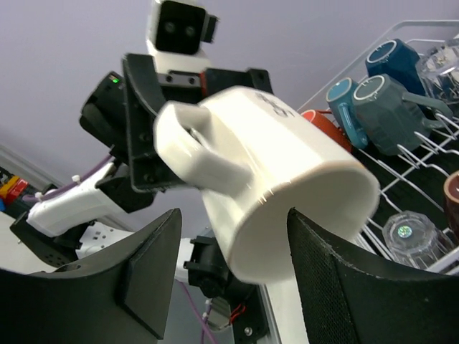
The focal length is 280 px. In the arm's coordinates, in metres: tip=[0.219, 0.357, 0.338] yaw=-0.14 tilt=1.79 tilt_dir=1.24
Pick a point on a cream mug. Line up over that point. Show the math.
Cream mug: at (259, 161)
Going straight down, the gripper lands at: (232, 210)
Offset right in the picture: about 0.032 m
Offset up in the picture: about -0.010 m (measured in the arm's xy plane; from this camera angle, the point appears above the landing spot)
Picture right, in the arm's axes = (cos(yaw), sin(yaw)) = (cos(-0.14), sin(-0.14)) = (0.990, -0.140)
Picture up, in the arm's axes = (-sin(yaw), cos(yaw)) = (0.140, 0.990)
Move = offset right * picture right + offset up * picture up = 0.032 * (0.990, -0.140) + (-0.010) * (0.140, 0.990) = (0.030, -0.014) m
New position = tip + move = (0.219, 0.357) + (0.030, -0.014) = (0.249, 0.343) m
Length of the move = sqrt(0.030^2 + (-0.014)^2) = 0.033 m
Lined up before the move (within 0.02 m)? 0.033 >= 0.02, so no
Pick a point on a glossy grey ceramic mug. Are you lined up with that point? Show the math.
Glossy grey ceramic mug: at (389, 116)
Going straight down, the gripper lands at: (232, 210)
Offset right in the picture: about 0.131 m
Offset up in the picture: about 0.265 m
Picture right, in the arm's axes = (cos(yaw), sin(yaw)) = (cos(-0.14), sin(-0.14)) = (0.990, -0.140)
Picture up, in the arm's axes = (-sin(yaw), cos(yaw)) = (0.140, 0.990)
Move = offset right * picture right + offset up * picture up = 0.131 * (0.990, -0.140) + 0.265 * (0.140, 0.990) = (0.167, 0.244) m
New position = tip + move = (0.219, 0.357) + (0.167, 0.244) = (0.386, 0.601) m
Length of the move = sqrt(0.167^2 + 0.244^2) = 0.296 m
Lined up (within 0.02 m)? 0.296 >= 0.02, so no
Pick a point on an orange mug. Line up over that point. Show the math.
Orange mug: at (316, 116)
Going straight down, the gripper lands at: (232, 210)
Offset right in the picture: about 0.049 m
Offset up in the picture: about 0.356 m
Picture right, in the arm's axes = (cos(yaw), sin(yaw)) = (cos(-0.14), sin(-0.14)) = (0.990, -0.140)
Picture up, in the arm's axes = (-sin(yaw), cos(yaw)) = (0.140, 0.990)
Move = offset right * picture right + offset up * picture up = 0.049 * (0.990, -0.140) + 0.356 * (0.140, 0.990) = (0.098, 0.346) m
New position = tip + move = (0.219, 0.357) + (0.098, 0.346) = (0.317, 0.703) m
Length of the move = sqrt(0.098^2 + 0.346^2) = 0.360 m
Lined up before the move (within 0.02 m)? 0.360 >= 0.02, so no
